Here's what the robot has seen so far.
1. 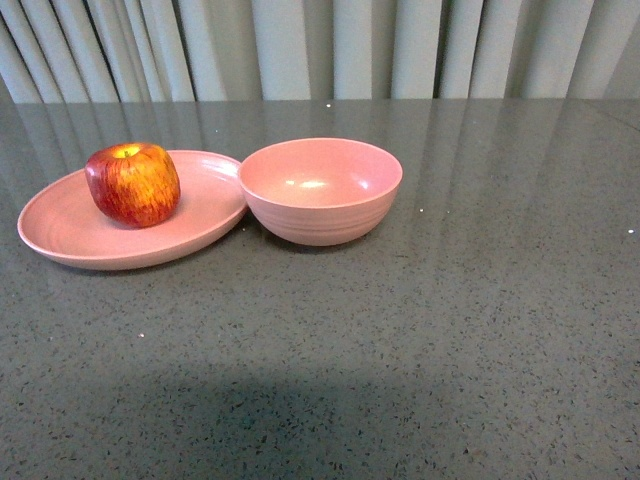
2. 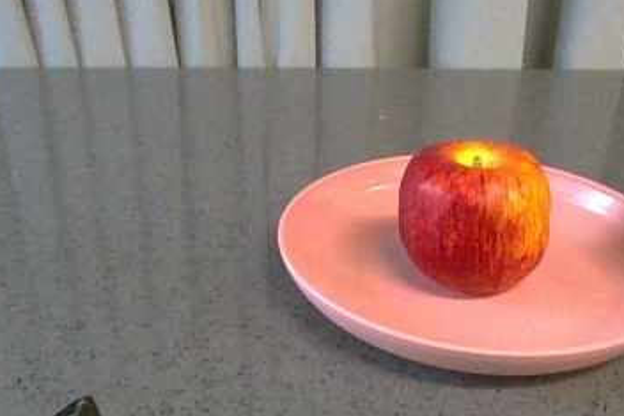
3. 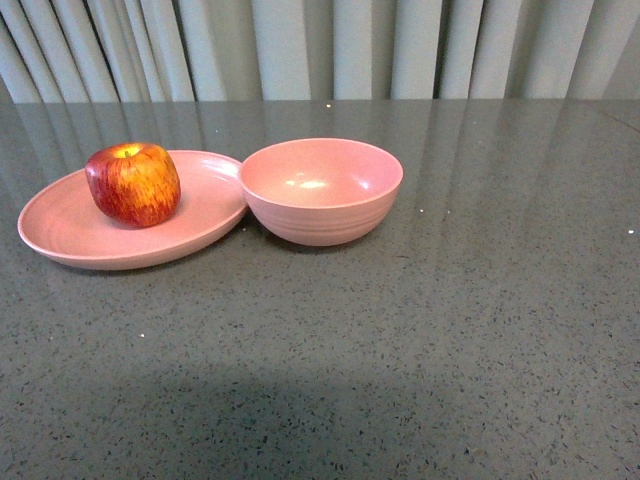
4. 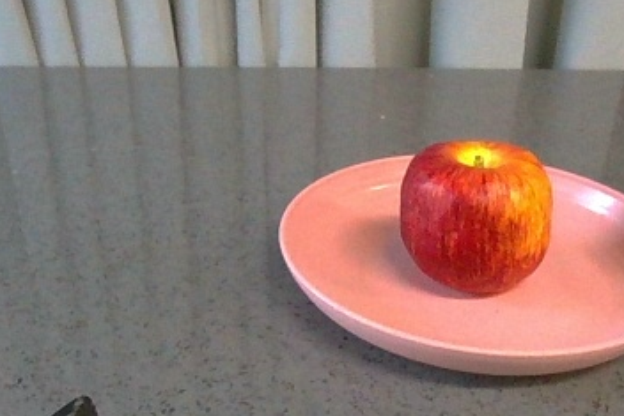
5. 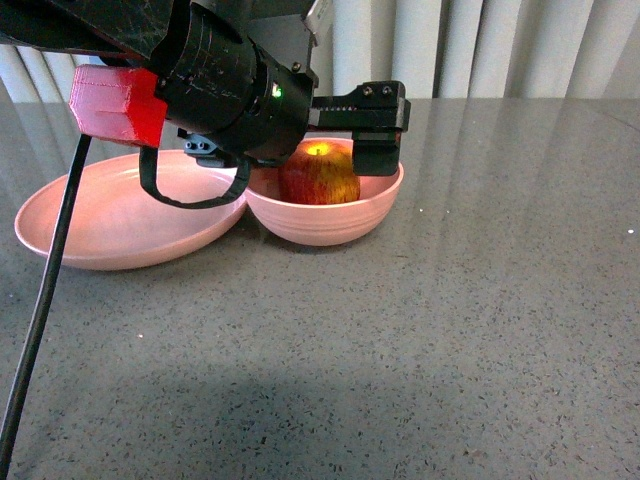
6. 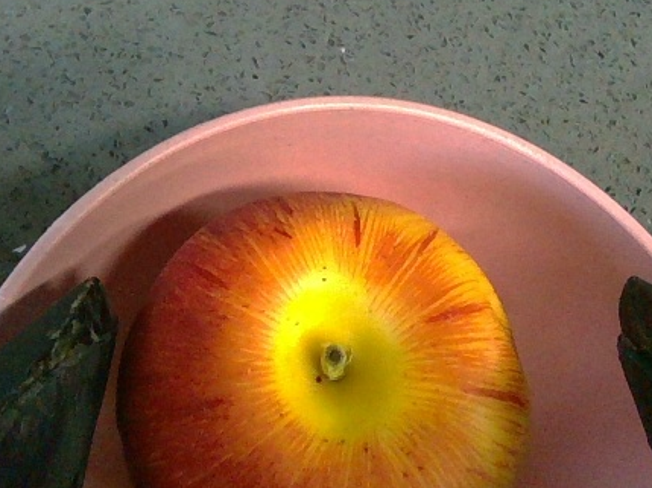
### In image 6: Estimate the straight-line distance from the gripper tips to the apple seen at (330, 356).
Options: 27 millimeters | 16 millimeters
16 millimeters

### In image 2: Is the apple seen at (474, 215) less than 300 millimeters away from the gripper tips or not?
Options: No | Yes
Yes

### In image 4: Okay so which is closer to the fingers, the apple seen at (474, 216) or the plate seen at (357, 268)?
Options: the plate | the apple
the apple

